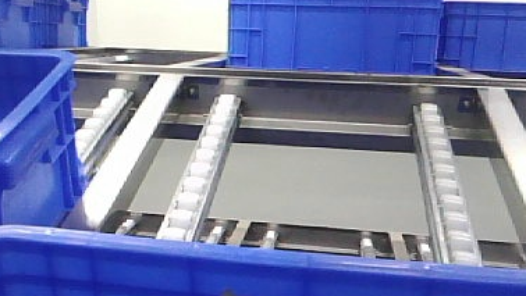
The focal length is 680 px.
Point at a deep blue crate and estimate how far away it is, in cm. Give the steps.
Position in the image: (340, 31)
Opposite edges: (230, 26), (437, 33)
Size in the image = √((437 − 230)² + (33 − 26)²) = 207 px
True size ≈ 42.4 cm
Distance from the camera = focal length × true size / size in the image = 680 × 42.4 / 207 = 139.3 cm
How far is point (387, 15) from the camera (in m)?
1.402
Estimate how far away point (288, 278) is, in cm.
41.0
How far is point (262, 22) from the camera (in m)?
1.446
